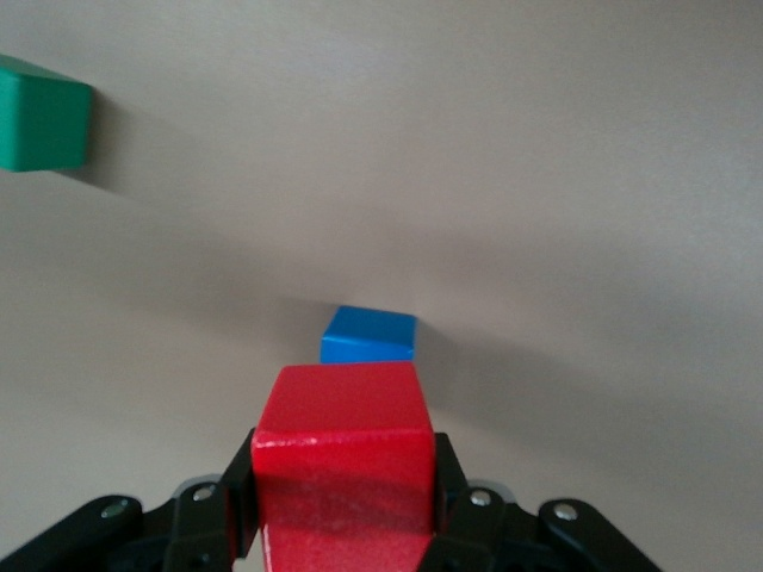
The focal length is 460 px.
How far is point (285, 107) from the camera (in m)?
0.26
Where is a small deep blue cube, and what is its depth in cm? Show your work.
Position in the image: (361, 334)
Opposite edges: (324, 334), (414, 334)
Size in the image = 414 − 324 = 90 px
Actual size ≈ 5.0 cm
Depth = focal length × actual size ÷ size in the image = 460 × 5.0 ÷ 90 = 25.6 cm
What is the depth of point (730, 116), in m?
0.24
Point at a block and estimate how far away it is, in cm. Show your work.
Position in the image: (342, 440)
Opposite edges: (254, 467), (434, 467)
Size in the image = 434 − 254 = 180 px
Actual size ≈ 5.0 cm
Depth = focal length × actual size ÷ size in the image = 460 × 5.0 ÷ 180 = 12.8 cm
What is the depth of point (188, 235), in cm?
28.5
